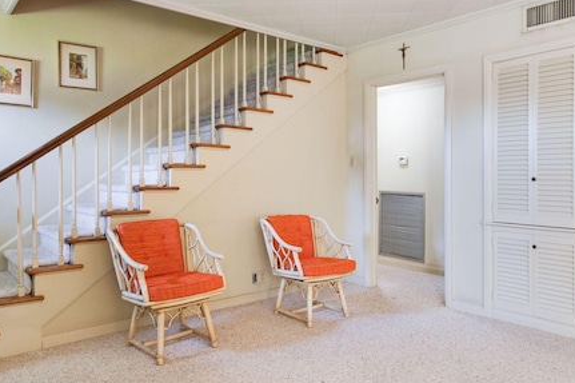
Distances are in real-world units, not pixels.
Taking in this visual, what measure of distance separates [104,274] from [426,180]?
3831 millimetres

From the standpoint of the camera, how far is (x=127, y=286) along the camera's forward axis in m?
2.76

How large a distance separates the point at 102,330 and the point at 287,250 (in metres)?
1.48

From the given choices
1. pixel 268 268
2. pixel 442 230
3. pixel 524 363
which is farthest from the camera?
pixel 442 230

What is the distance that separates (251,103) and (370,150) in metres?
1.32

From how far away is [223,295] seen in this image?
3.73m

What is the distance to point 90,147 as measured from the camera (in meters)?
3.78

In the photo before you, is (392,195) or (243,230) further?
(392,195)

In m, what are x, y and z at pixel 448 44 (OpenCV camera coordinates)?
(1.41, -1.28, 3.61)

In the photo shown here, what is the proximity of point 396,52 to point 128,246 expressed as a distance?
2.98m

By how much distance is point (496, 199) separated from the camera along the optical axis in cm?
334

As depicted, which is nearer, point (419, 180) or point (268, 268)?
point (268, 268)

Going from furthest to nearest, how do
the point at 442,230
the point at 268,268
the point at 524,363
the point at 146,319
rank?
the point at 442,230
the point at 268,268
the point at 146,319
the point at 524,363

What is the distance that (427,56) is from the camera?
377 cm

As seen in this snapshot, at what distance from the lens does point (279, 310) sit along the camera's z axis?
3.51 meters

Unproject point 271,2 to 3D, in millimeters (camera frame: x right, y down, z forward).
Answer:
(-124, -1483, 3256)

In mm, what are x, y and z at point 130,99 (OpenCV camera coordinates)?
(-1142, -670, 3048)

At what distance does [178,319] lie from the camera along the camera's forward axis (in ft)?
11.0

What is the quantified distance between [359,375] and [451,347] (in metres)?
0.79

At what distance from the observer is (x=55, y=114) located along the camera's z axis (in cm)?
362

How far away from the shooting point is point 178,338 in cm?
292

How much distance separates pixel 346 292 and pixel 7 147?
3.24 meters

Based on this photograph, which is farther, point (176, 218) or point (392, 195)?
point (392, 195)
